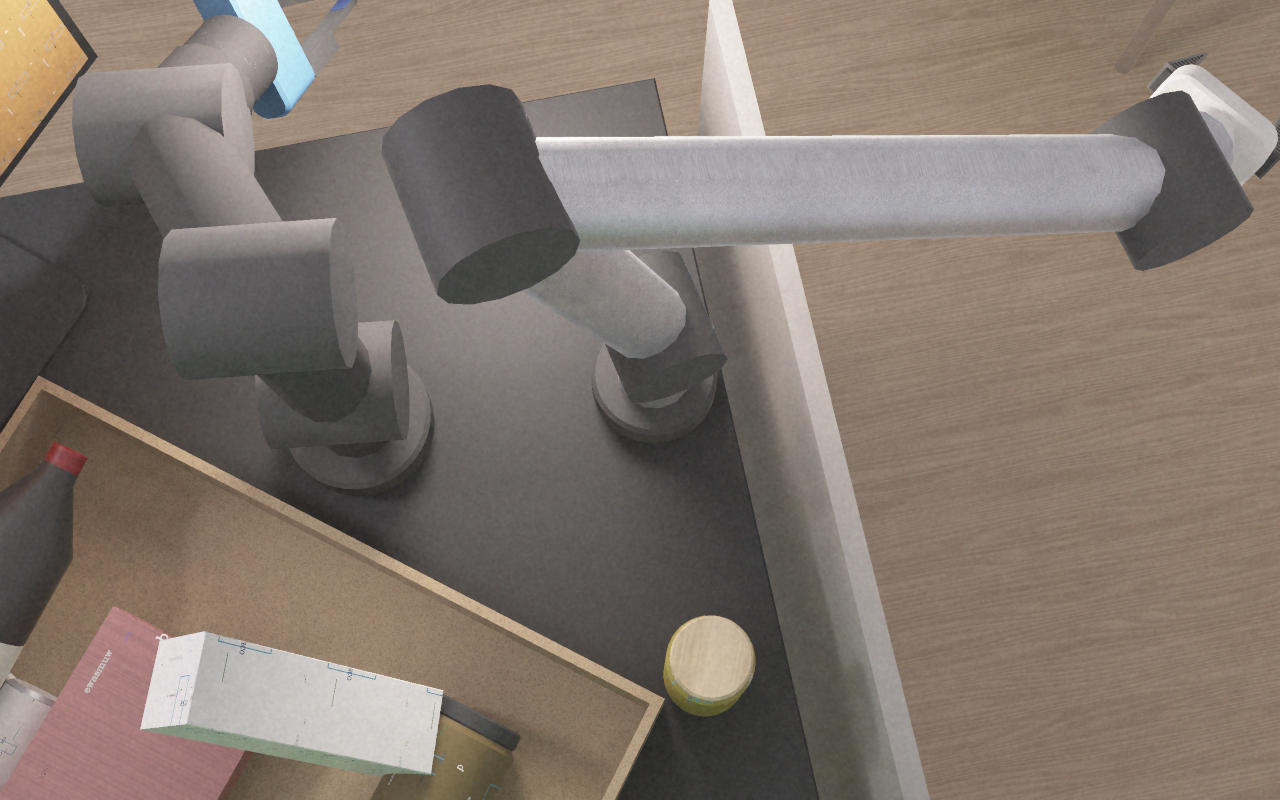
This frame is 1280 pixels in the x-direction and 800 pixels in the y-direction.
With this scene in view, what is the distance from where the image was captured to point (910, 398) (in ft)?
7.59

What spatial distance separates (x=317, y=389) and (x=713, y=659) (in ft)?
1.19

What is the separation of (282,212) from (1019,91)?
4.811ft

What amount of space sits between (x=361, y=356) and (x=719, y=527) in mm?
370

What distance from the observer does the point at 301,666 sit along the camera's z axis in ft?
3.64

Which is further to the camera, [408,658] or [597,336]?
[408,658]

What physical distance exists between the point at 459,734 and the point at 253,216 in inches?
17.56

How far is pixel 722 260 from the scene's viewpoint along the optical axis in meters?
1.60

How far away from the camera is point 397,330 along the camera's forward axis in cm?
122.4

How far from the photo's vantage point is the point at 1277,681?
7.203ft

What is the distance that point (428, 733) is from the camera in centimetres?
117.4

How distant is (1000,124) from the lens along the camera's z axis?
2443 mm

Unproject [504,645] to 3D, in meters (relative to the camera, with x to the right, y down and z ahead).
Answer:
(-0.117, 0.212, 1.288)

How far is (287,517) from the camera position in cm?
125.9

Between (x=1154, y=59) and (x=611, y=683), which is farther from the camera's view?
(x=1154, y=59)

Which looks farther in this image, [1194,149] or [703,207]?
[1194,149]

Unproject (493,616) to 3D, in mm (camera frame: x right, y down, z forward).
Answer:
(-120, 177, 1223)
